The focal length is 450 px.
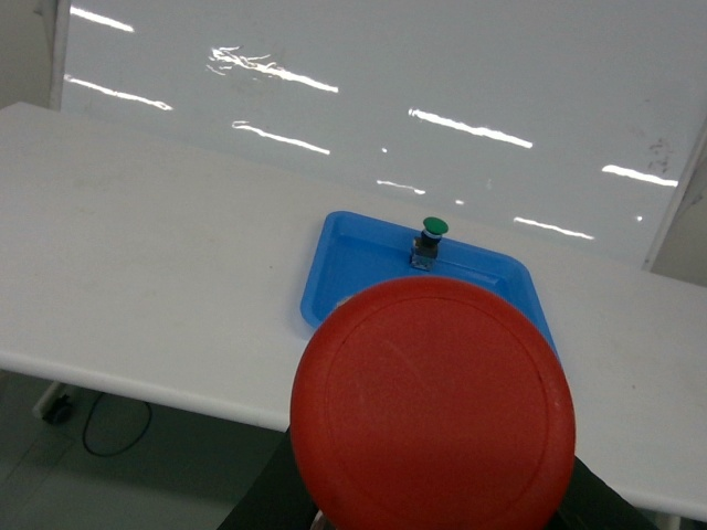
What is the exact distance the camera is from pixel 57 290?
0.478m

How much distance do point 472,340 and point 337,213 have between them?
62.1 centimetres

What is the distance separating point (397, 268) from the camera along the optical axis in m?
0.653

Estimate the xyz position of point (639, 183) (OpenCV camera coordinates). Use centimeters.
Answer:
(53.6, -17.0, 85.0)

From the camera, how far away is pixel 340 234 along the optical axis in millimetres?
677

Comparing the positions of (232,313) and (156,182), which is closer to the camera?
(232,313)

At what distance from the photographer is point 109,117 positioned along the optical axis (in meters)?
0.776

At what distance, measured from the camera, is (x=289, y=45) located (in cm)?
75.0

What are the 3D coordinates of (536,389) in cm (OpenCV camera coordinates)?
(2.5, 1.7, 6.3)

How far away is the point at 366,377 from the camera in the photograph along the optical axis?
0.201ft

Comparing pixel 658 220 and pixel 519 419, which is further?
pixel 658 220

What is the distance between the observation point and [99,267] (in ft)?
1.705

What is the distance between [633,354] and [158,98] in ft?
2.868

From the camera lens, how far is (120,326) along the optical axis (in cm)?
46.3

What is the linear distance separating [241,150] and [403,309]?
79.5 centimetres

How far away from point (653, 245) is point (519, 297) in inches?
16.74

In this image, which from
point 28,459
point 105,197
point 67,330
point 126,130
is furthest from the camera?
point 28,459
